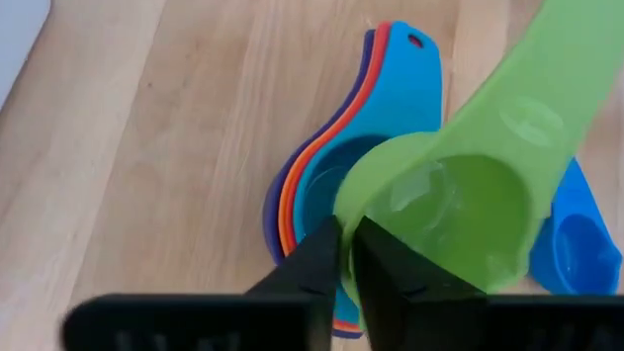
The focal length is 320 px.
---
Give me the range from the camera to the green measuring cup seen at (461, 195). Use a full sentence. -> From the viewpoint of this photo, the green measuring cup seen at (461, 195) is 4.8in away.
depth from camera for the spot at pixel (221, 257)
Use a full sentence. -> The distance between the camera and the spot at pixel (221, 257) comes out to 6.6in.
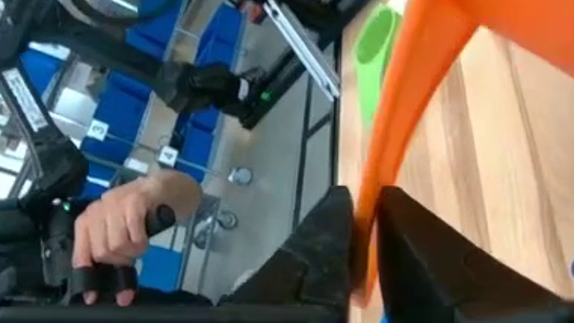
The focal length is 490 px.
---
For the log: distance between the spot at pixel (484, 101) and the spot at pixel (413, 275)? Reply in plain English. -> Straight-line distance, the spot at pixel (484, 101) to the spot at pixel (413, 275): 12.1in.
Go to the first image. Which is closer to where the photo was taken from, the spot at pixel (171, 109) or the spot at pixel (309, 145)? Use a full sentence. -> Of the spot at pixel (171, 109) and the spot at pixel (309, 145), nearest the camera position is the spot at pixel (309, 145).
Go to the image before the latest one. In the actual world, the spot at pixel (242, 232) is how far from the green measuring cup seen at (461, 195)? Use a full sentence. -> The spot at pixel (242, 232) and the green measuring cup seen at (461, 195) are 4.3in apart.
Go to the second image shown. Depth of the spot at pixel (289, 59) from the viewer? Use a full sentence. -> Seen from the camera, the spot at pixel (289, 59) lies at a depth of 28.5in.
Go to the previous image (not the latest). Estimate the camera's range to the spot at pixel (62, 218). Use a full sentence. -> Seen from the camera, the spot at pixel (62, 218) lies at a depth of 5.9in.
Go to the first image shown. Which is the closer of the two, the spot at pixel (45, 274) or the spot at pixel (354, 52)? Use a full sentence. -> Of the spot at pixel (45, 274) and the spot at pixel (354, 52), the one in front from the camera's view is the spot at pixel (45, 274).
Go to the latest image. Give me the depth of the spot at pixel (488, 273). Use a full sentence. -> The depth at the spot at pixel (488, 273) is 2.6in.
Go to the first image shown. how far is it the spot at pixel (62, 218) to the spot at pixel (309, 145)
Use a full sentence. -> Measured in 3D, the distance from the spot at pixel (62, 218) to the spot at pixel (309, 145) is 4.8in.
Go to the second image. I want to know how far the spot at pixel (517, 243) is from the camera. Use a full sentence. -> The depth at the spot at pixel (517, 243) is 11.2in.
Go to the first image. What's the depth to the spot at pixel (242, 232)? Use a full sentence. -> In camera coordinates, the spot at pixel (242, 232) has a depth of 6.8in.
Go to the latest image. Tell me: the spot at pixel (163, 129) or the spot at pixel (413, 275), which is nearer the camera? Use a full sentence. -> Looking at the spot at pixel (163, 129) and the spot at pixel (413, 275), the camera sits closer to the spot at pixel (413, 275).
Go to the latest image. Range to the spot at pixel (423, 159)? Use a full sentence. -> The spot at pixel (423, 159) has a depth from the camera of 15.4in.
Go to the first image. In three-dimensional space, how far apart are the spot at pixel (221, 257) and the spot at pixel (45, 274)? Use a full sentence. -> The segment joining the spot at pixel (221, 257) and the spot at pixel (45, 274) has a length of 3.0in.
